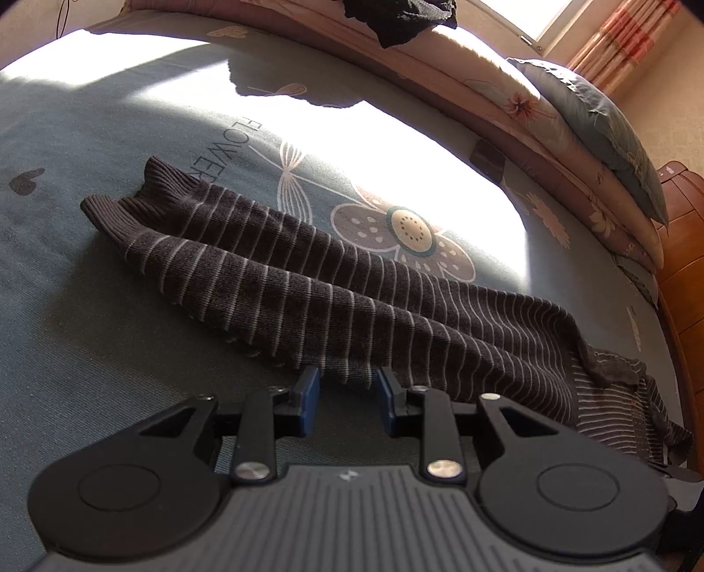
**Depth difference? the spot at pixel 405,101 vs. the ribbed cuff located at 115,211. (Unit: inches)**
roughly 15.7 in

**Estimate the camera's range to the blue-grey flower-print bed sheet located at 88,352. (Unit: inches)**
roughly 6.0 in

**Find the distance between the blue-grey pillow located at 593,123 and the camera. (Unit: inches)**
roughly 20.3 in

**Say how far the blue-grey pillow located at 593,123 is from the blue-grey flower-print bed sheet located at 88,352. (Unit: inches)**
roughly 36.1 in

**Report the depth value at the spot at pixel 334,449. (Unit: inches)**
roughly 7.6 in

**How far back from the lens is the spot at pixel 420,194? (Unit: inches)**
roughly 15.4 in

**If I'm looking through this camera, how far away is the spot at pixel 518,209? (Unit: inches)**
roughly 21.2 in

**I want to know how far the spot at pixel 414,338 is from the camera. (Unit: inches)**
roughly 8.8 in

